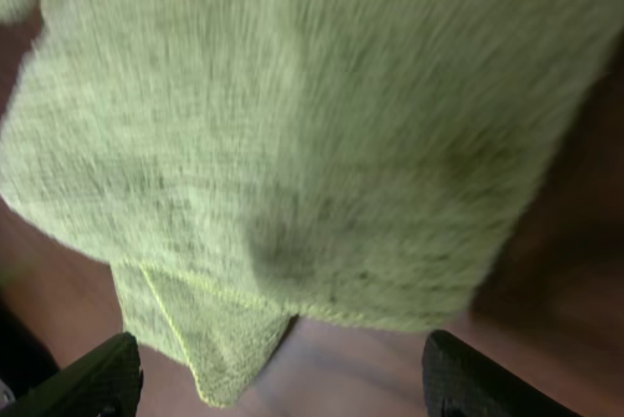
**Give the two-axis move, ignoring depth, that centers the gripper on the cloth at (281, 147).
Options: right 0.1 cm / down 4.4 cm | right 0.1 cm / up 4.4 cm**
right 0.1 cm / up 4.4 cm

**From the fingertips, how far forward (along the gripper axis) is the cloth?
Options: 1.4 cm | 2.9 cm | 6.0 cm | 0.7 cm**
2.9 cm

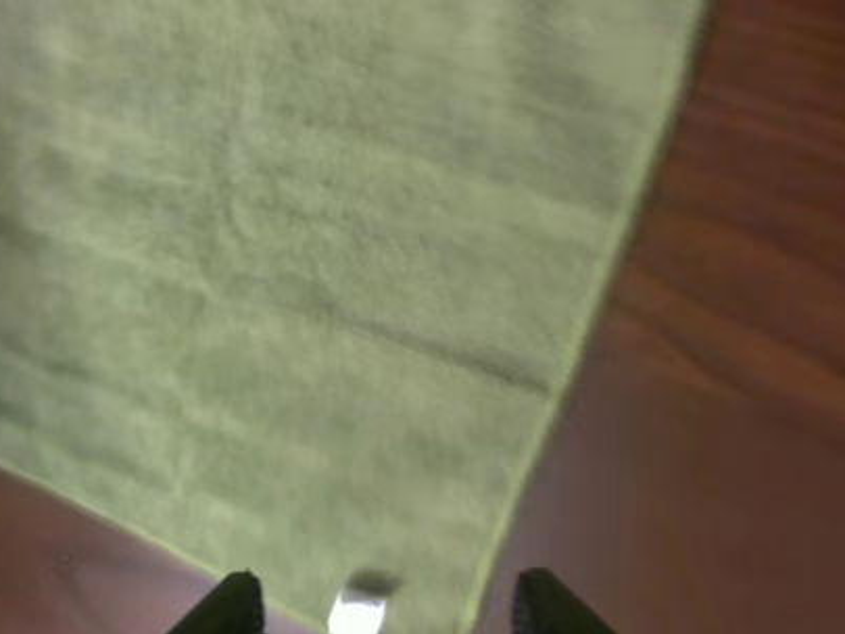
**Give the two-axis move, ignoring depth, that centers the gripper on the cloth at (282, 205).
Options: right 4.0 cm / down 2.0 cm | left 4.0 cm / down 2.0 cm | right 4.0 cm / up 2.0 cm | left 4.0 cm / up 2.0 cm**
left 4.0 cm / up 2.0 cm

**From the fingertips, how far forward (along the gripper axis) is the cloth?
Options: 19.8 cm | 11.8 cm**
19.8 cm

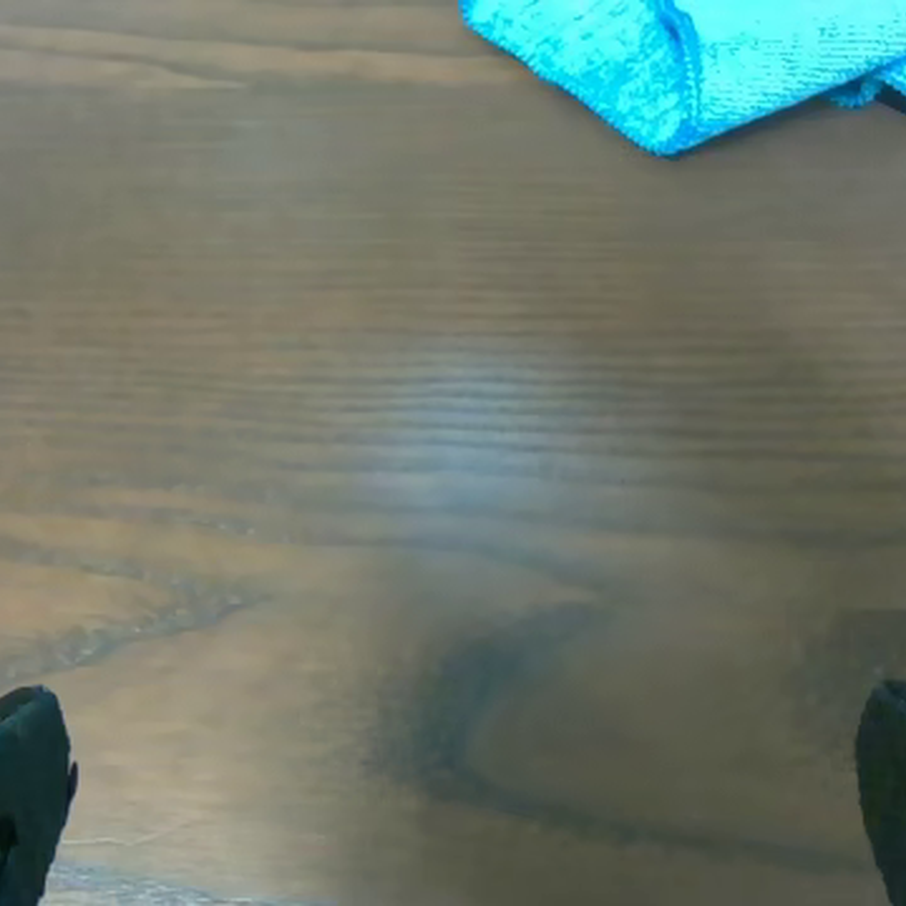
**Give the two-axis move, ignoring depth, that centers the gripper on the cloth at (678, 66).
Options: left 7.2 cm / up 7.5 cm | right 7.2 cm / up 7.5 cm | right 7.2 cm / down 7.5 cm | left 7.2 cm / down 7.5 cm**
right 7.2 cm / up 7.5 cm

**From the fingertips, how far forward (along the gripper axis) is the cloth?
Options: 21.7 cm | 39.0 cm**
21.7 cm

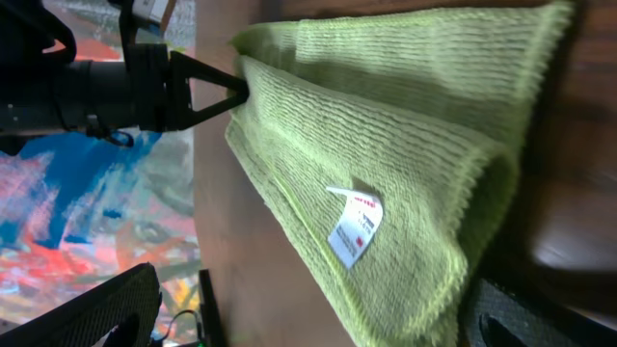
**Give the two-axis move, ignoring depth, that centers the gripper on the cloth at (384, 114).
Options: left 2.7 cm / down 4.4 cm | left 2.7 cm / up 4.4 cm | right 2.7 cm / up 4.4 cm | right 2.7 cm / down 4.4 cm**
right 2.7 cm / up 4.4 cm

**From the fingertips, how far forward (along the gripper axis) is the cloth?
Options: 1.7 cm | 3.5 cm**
3.5 cm

